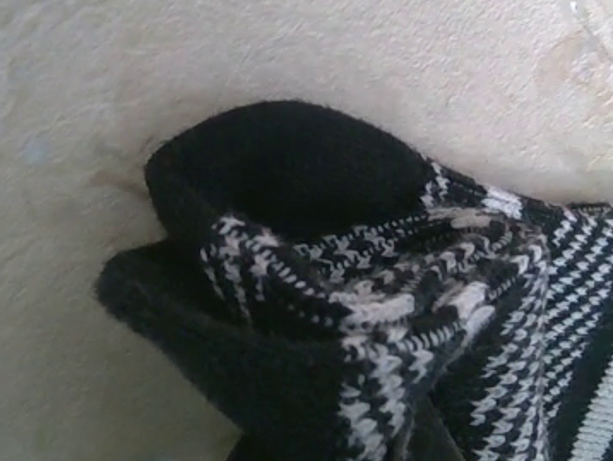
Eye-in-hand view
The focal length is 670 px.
3D distance between point (189, 113) and the striped sock seen at (562, 317) (m) ... 0.085
depth reading for point (303, 191) (m) ... 0.096
foreground pick, point (261, 120) vs the striped sock seen at (562, 317) ... point (261, 120)
distance between point (266, 341) and point (77, 256) (m) ... 0.037
point (84, 443) depth value (m) ... 0.098
farther from viewpoint point (560, 161) vs point (77, 256) ... point (560, 161)
